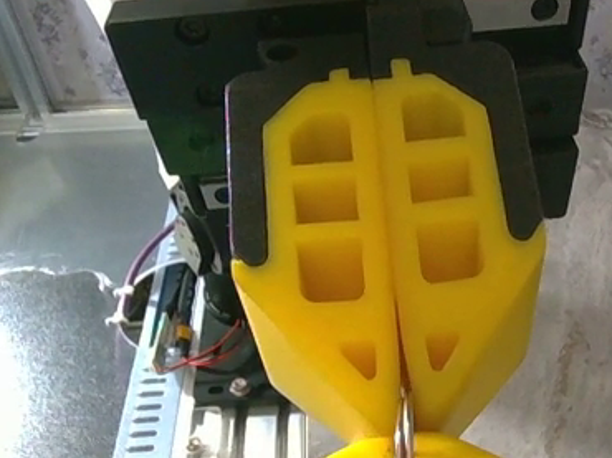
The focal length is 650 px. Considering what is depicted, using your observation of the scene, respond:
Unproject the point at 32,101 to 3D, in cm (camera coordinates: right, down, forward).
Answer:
(-30.2, -14.2, 76.4)

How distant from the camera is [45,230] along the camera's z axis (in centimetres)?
62.9

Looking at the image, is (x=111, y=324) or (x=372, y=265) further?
(x=111, y=324)

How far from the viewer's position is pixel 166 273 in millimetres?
580

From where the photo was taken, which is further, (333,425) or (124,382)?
(124,382)

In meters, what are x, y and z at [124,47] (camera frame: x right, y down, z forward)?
(-0.035, -0.036, 0.134)

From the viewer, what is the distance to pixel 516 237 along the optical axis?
9.9 centimetres

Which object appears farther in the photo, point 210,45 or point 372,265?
point 210,45

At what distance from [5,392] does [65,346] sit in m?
0.05

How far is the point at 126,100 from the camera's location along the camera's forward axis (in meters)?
0.78

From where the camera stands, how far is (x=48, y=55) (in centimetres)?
75.1

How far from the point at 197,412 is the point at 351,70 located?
400 mm

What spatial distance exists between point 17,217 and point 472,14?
1.946 feet

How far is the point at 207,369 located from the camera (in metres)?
0.49

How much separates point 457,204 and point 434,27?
38mm

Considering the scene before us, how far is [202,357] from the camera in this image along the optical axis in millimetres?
491

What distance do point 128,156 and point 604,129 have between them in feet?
1.70

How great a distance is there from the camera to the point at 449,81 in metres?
0.11

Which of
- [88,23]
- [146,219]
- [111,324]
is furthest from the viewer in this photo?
[88,23]

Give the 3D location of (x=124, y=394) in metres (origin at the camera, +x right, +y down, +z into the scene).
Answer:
(-0.131, 0.121, 0.494)

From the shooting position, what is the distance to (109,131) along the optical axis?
739 mm

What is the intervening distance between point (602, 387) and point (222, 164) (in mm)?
405

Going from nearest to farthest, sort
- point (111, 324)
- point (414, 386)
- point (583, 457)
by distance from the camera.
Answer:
1. point (414, 386)
2. point (583, 457)
3. point (111, 324)
